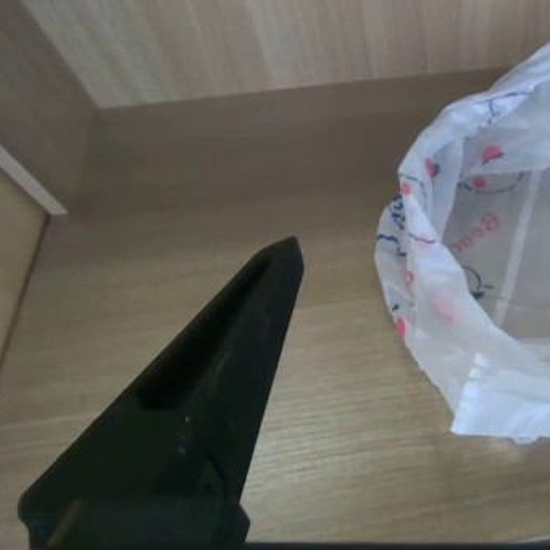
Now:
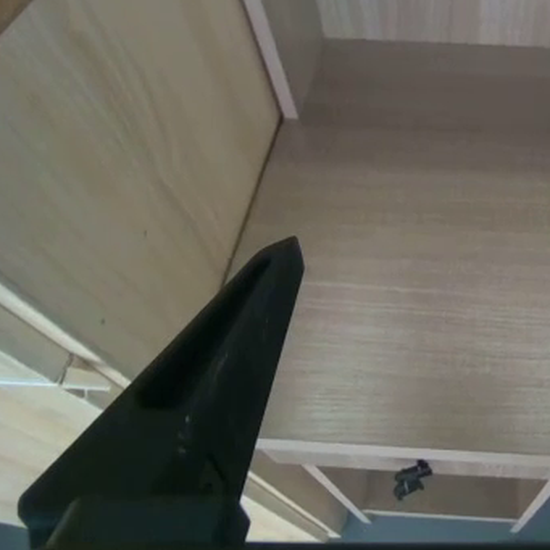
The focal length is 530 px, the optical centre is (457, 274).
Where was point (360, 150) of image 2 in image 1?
[141, 239]
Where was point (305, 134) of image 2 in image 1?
[75, 231]
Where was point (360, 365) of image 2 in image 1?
hidden
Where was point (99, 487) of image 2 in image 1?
on the gripper
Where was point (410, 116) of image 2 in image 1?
[198, 188]
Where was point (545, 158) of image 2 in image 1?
[351, 211]
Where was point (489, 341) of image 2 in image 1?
[294, 443]
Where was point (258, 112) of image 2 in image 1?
out of view
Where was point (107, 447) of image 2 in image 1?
on the gripper
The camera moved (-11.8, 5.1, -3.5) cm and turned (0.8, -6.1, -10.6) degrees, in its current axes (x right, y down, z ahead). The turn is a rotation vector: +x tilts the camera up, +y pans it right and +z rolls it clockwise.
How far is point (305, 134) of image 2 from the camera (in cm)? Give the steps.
Match in image 1: (75, 231)
Lens distortion: small
With the camera's turn undone = (75, 231) rotated by (-0.8, 6.1, 10.6) degrees = (168, 181)
Shift in x = 168 - 305 = -137 px
Pixels from centre = 168 - 457 = -289 px
Depth = (focal length · move right - pixels from centre · move ahead) / shift = (530 · (-11.8) - (-289) · (-3.5)) / (-137) = (-6254 - 1011.5) / (-137) = -7265.5 / (-137) = 53.0 cm
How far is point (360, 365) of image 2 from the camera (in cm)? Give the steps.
Match in image 1: hidden, so can't triangulate
Estimated depth ≈ 39.3 cm
